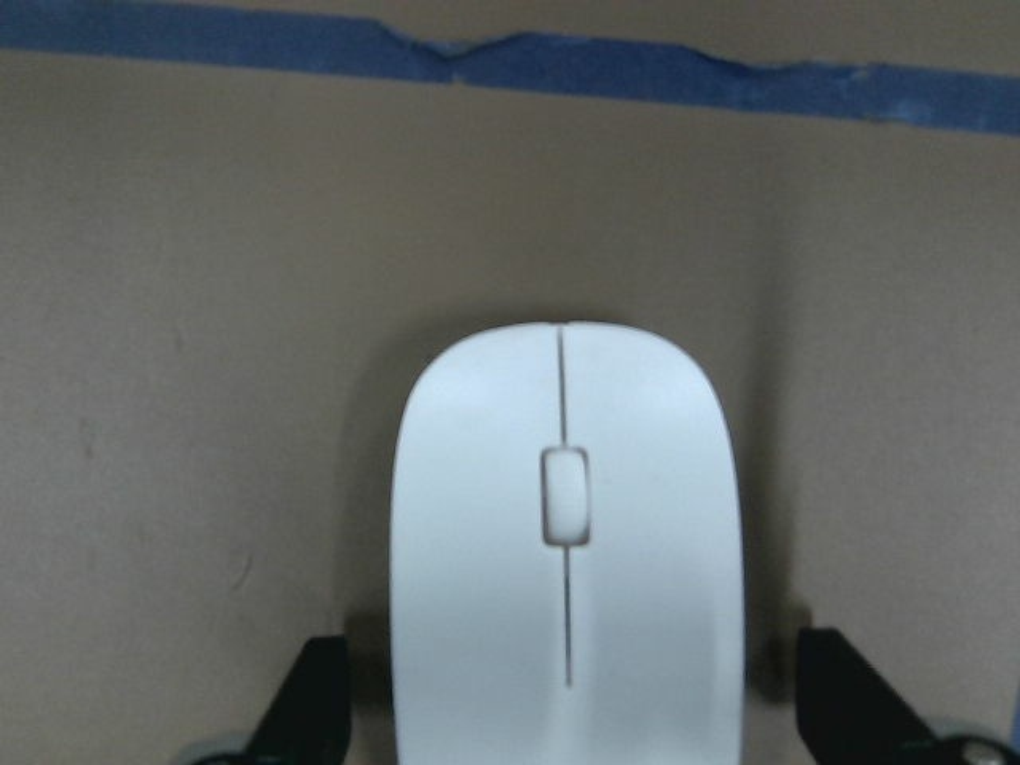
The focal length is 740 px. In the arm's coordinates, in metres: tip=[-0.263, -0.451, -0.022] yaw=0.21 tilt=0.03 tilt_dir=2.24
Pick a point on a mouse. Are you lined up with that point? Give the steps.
Mouse: at (568, 569)
Where the gripper would land: (568, 651)
Error right in the image ≈ -0.001 m
Error up in the image ≈ 0.032 m
Image right, in the arm's axes = (cos(yaw), sin(yaw)) = (cos(0.21), sin(0.21)) = (0.978, 0.208)
Image up, in the arm's axes = (-sin(yaw), cos(yaw)) = (-0.208, 0.978)
Move = error right × image right + error up × image up = -0.001 × (0.978, 0.208) + 0.032 × (-0.208, 0.978) = (-0.008, 0.031) m
Goal = tip + move = (-0.263, -0.451) + (-0.008, 0.031) = (-0.271, -0.420) m
Distance to move = √((-0.008)² + 0.031²) = 0.032 m
Lined up (within 0.02 m)? 0.032 ≥ 0.02, so no
